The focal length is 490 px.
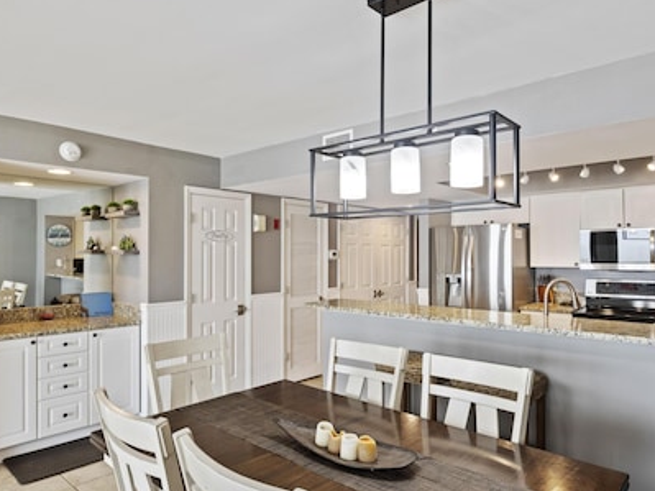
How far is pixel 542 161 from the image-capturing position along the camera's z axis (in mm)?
3303

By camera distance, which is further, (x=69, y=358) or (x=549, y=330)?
(x=69, y=358)

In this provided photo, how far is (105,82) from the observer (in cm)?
277

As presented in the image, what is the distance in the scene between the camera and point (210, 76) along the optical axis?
8.70ft

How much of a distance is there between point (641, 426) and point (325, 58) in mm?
2424

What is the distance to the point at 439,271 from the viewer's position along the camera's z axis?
5523mm

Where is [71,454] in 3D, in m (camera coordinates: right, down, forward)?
(-1.86, 1.52, 3.56)

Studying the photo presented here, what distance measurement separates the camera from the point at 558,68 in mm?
2413

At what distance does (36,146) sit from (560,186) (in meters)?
4.54

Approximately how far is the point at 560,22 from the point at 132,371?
3895mm

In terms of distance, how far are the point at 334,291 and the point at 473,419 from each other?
2976 mm

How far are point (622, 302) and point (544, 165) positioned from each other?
2.23 metres

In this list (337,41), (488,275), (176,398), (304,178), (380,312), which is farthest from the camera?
(488,275)

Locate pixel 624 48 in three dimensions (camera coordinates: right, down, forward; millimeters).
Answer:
(1334, -880, 2184)

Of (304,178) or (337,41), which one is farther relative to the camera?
(304,178)

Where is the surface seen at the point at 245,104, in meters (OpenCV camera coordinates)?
(-0.50, -0.87, 3.09)

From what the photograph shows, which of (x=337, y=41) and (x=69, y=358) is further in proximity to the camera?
(x=69, y=358)

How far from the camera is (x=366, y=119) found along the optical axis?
3.34 m

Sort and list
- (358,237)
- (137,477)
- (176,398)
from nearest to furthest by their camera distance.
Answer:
(137,477) < (176,398) < (358,237)

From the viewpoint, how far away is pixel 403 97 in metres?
2.90

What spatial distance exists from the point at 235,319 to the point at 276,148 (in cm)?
172

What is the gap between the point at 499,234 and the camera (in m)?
5.03

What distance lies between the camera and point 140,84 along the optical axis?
279cm
